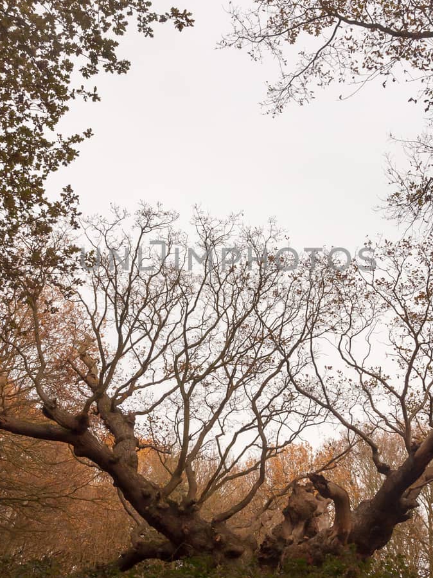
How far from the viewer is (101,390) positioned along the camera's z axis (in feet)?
44.2

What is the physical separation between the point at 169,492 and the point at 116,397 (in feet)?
7.21

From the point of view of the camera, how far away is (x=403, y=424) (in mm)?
13210

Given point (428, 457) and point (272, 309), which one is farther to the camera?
point (272, 309)

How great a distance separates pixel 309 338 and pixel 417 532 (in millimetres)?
14895

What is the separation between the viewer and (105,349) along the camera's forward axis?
1584 cm

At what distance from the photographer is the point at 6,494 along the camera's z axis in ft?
61.8

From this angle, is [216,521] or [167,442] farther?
[167,442]

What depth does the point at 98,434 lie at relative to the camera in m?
22.1

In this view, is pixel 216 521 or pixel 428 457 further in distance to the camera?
pixel 216 521

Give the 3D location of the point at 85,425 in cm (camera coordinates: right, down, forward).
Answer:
(-240, 249, 1264)

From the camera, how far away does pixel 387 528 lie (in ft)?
41.8

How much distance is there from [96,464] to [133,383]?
2110 millimetres

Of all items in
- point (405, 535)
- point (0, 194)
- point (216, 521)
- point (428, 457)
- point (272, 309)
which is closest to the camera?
point (0, 194)

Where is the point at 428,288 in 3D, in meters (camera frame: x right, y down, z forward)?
(4.48, -0.02, 14.38)

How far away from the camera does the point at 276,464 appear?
3399 centimetres

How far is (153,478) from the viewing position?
98.5 ft

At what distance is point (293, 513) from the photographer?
13571 millimetres

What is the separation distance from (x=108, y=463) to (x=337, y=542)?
4.44 metres

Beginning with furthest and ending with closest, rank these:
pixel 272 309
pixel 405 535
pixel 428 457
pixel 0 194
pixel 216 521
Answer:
pixel 405 535, pixel 272 309, pixel 216 521, pixel 428 457, pixel 0 194

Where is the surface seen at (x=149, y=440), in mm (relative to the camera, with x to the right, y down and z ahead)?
(-2223, 5010, 22901)

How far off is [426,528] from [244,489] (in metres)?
10.7

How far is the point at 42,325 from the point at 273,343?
6321 mm
